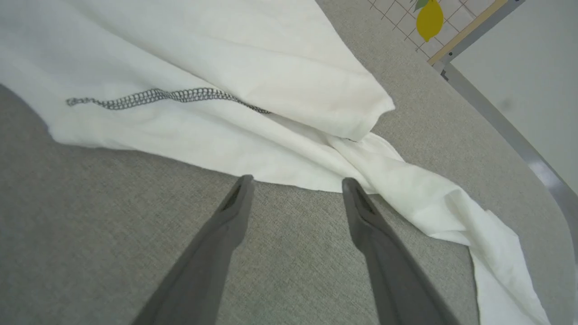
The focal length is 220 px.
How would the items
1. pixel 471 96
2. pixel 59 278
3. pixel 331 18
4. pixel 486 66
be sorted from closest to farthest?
pixel 59 278, pixel 331 18, pixel 486 66, pixel 471 96

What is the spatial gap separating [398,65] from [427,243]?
0.174m

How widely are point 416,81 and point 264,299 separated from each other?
24.4 cm

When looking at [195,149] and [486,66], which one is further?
[486,66]

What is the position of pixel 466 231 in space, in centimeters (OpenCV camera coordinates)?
(14.9, 5.8, 18.1)

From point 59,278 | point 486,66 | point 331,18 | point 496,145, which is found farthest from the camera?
point 486,66

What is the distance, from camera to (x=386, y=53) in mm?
228

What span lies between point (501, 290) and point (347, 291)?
16.3 centimetres

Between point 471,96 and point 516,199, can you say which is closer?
point 516,199

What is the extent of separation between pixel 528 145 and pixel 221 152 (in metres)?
1.138

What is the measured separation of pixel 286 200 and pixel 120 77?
4.61 inches

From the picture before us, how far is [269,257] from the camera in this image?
12.7 cm

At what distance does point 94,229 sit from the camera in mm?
108

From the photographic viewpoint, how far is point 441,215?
0.175m

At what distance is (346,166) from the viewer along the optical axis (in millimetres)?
157

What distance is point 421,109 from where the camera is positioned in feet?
0.708

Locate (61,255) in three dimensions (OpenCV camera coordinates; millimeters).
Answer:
(-109, 45, 101)

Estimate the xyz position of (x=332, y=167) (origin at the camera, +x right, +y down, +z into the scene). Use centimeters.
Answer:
(3.0, 0.4, 15.4)

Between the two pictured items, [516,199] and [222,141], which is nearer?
[222,141]

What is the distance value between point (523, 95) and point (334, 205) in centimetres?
95.7

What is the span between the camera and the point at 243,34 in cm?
15.5

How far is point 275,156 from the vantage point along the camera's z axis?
148mm

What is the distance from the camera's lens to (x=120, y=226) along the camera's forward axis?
11.1 cm
